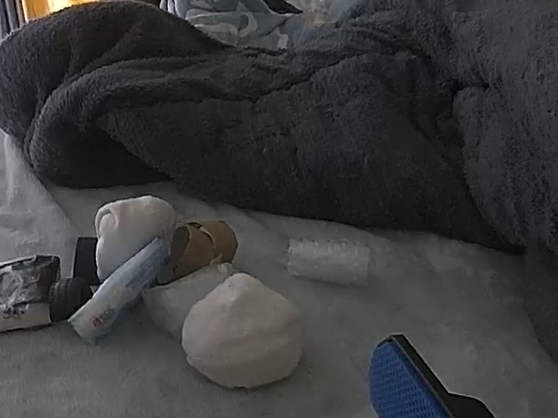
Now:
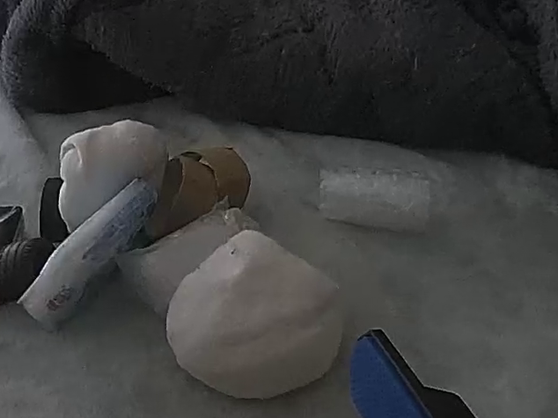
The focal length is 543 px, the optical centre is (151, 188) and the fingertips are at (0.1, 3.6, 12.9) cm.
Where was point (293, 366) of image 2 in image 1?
[270, 364]
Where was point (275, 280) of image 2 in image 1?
[260, 305]
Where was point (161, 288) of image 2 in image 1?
[175, 313]
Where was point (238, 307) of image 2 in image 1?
[234, 321]
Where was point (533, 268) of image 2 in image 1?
[449, 311]
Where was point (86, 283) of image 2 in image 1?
[122, 308]
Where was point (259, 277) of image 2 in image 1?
[249, 303]
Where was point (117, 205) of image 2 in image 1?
[146, 254]
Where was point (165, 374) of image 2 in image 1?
[178, 372]
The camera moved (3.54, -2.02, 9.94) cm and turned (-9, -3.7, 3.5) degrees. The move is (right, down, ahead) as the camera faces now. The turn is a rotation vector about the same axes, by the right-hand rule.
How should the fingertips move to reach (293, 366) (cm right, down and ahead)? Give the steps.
In image 1: (270, 364)
Lens distortion: large, but it has little effect on this depth
Without the rotation = (270, 364) rotated by (9, 3.7, -3.5) degrees = (310, 267)
Parallax in y = 267 − 366 = -99 px
Pixels from centre = 267 − 188 = 79 px
Depth = (focal length × move down − pixels from centre × move ahead) / parallax = (543 × (-2.02) − 79 × 9.94) / (-99) = (-1096.86 − 785.26) / (-99) = -1882.12 / (-99) = 19.0 cm
Right of the camera ≈ 5.3 cm
Down from the camera ≈ 6.7 cm
From the fingertips = (right, down, depth) − fingertips = (5.3, 6.7, 19.0) − (0.1, 3.6, 12.9) = (5.2, 3.1, 6.1) cm
Between the fingers? no
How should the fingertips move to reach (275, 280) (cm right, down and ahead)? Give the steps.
In image 1: (260, 305)
Lens distortion: small
Without the rotation = (260, 305) rotated by (9, 3.7, -3.5) degrees = (299, 211)
Parallax in y = 211 − 280 = -69 px
Pixels from centre = 211 − 188 = 23 px
Depth = (focal length × move down − pixels from centre × move ahead) / parallax = (543 × (-2.02) − 23 × 9.94) / (-69) = (-1096.86 − 228.62) / (-69) = -1325.48 / (-69) = 19.2 cm
Right of the camera ≈ 4.6 cm
Down from the camera ≈ 3.4 cm
From the fingertips = (right, down, depth) − fingertips = (4.6, 3.4, 19.2) − (0.1, 3.6, 12.9) = (4.5, -0.2, 6.3) cm
Between the fingers? no
